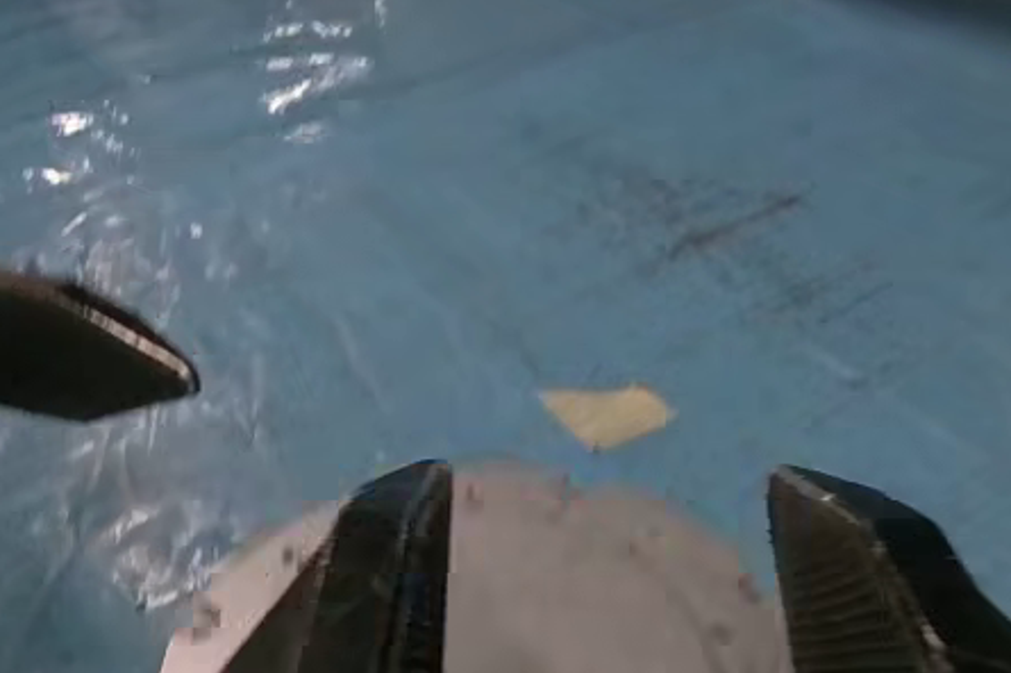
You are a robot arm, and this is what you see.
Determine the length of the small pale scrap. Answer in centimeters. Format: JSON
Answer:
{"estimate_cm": 2.9}
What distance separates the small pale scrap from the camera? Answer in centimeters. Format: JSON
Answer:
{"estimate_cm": 22.6}
